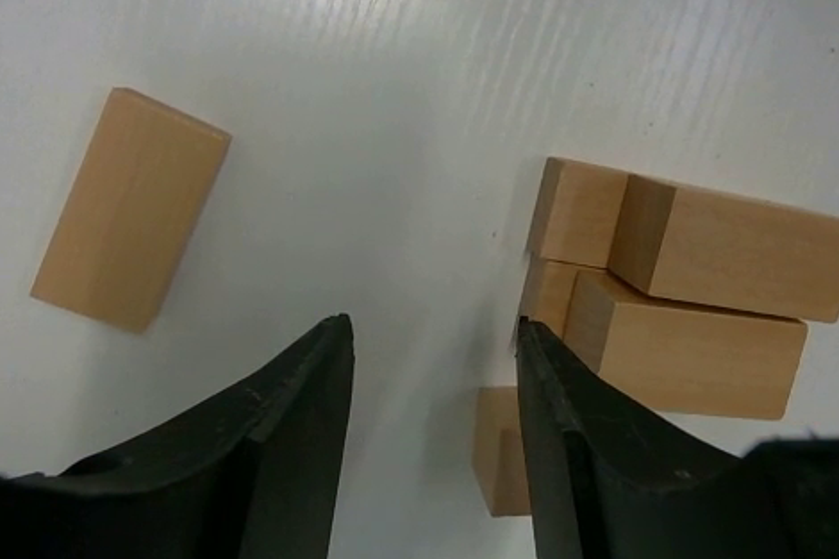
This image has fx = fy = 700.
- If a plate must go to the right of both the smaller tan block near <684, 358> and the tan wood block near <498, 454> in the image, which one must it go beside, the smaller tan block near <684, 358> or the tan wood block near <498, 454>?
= the smaller tan block
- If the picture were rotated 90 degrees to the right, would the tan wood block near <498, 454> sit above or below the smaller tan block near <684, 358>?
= above
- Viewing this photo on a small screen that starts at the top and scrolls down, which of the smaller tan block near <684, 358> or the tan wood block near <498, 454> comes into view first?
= the smaller tan block
